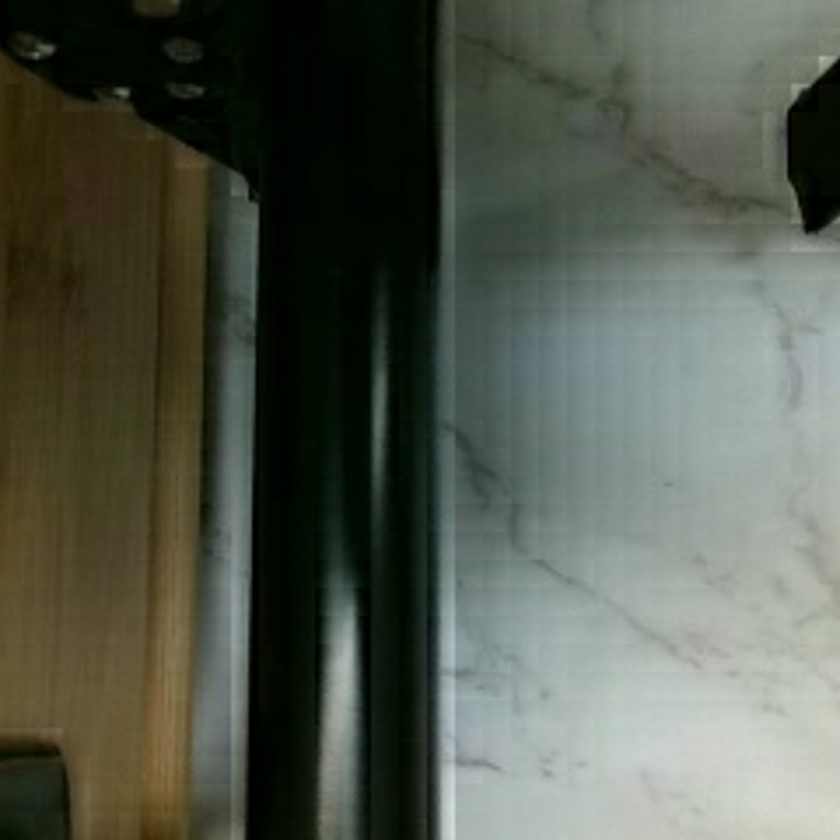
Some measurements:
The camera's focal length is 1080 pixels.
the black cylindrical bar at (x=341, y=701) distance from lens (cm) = 11
